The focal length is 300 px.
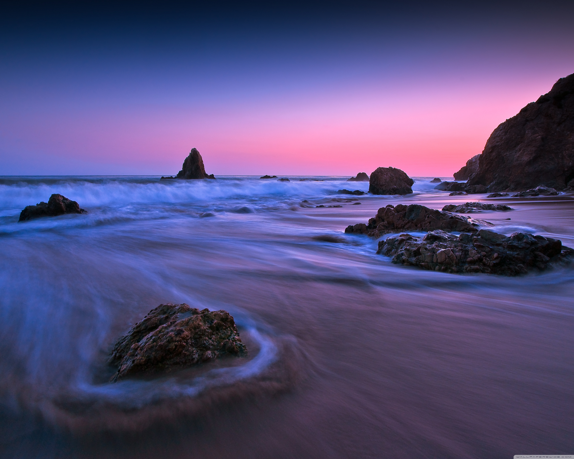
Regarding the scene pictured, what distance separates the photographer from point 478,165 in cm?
2459

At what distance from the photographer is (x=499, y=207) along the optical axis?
9.28m

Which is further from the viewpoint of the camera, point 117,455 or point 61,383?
point 61,383

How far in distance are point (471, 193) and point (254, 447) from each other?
23.7m

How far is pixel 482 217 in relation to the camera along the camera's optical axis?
24.2ft

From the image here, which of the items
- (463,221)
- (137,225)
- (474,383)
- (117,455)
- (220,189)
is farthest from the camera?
(220,189)

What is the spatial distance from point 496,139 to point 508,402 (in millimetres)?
26999

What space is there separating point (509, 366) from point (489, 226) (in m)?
4.66

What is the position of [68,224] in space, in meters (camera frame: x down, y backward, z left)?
(-0.12, -8.03, 5.91)

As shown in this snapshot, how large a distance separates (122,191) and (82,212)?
878 cm

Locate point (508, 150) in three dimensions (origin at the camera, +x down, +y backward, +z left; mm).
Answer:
(-5747, -21562, -16107)

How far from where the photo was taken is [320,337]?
2.17 meters

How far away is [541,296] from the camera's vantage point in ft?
9.67

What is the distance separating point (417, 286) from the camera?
10.9ft

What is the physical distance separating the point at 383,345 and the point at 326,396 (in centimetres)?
70

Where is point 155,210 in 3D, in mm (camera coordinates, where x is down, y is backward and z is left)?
(-801, -12773, 5659)

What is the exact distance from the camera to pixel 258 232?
7.66m

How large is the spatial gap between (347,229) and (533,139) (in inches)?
818

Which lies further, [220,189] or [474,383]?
[220,189]

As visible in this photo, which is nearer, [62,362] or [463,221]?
[62,362]

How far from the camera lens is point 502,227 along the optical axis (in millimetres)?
5641

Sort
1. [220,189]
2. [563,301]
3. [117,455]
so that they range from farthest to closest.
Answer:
[220,189]
[563,301]
[117,455]

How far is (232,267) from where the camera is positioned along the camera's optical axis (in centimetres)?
434
